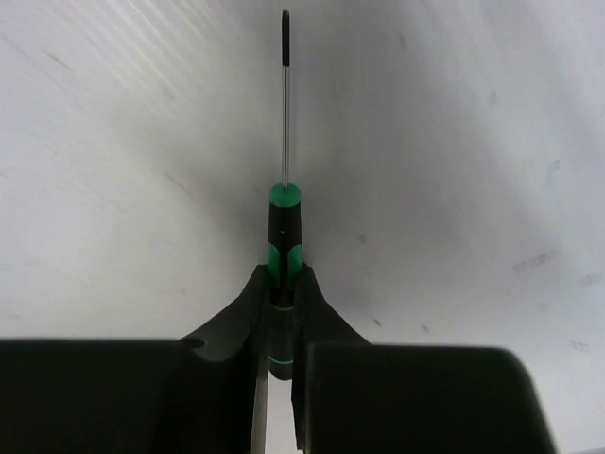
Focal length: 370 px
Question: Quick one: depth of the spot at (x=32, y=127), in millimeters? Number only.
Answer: 119

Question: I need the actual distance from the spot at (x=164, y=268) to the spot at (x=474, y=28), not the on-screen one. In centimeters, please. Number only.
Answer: 13.9

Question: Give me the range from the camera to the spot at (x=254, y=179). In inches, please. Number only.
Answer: 4.9

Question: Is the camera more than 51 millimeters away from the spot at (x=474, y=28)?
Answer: Yep

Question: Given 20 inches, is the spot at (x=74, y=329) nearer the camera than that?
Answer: Yep

